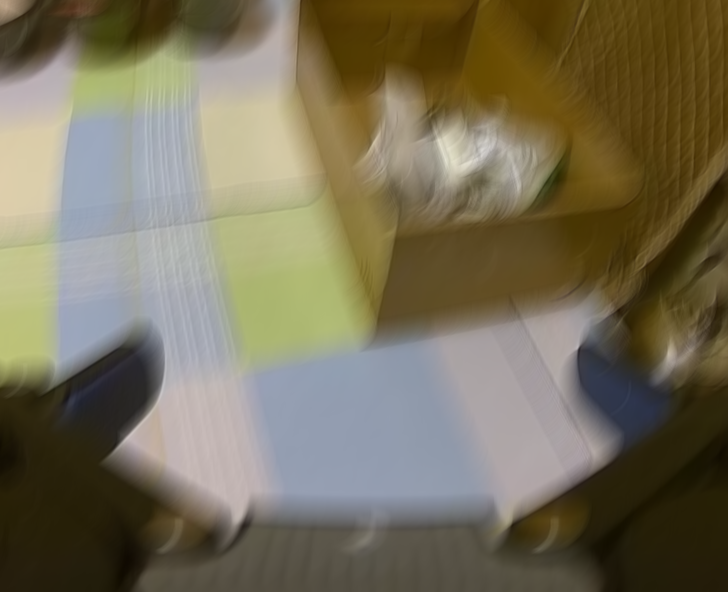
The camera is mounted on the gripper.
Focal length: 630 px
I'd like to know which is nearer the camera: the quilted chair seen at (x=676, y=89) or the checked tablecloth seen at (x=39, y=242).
the checked tablecloth
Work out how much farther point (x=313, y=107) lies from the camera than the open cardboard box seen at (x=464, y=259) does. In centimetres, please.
11.6cm
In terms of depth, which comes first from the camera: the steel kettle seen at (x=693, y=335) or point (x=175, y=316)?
point (x=175, y=316)
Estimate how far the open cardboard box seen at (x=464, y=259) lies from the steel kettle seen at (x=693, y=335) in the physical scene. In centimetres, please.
46.2cm
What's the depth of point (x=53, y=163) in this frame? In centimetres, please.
57.4cm
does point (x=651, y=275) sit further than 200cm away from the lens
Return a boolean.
false
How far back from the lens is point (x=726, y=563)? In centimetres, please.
5.3cm
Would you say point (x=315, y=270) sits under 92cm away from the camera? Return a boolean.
true
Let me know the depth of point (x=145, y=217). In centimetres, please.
55.1cm
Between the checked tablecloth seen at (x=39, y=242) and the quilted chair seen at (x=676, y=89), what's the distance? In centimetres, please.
87.9cm
